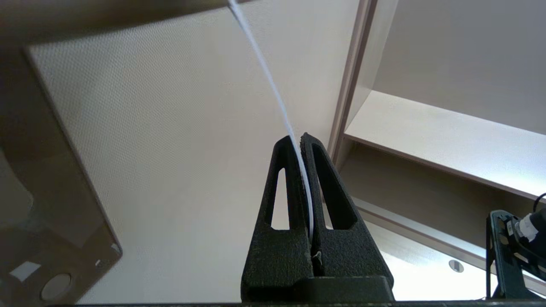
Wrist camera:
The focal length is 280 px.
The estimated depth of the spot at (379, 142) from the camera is 100.7 cm.
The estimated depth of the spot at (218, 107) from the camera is 29.6 cm.
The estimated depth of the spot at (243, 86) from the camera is 32.9 cm.
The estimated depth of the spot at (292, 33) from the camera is 41.2 cm.
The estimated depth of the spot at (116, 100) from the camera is 18.3 cm.
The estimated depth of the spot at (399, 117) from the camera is 109.6 cm.
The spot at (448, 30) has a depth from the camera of 97.6 cm.
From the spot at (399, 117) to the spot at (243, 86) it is 93.6 cm.
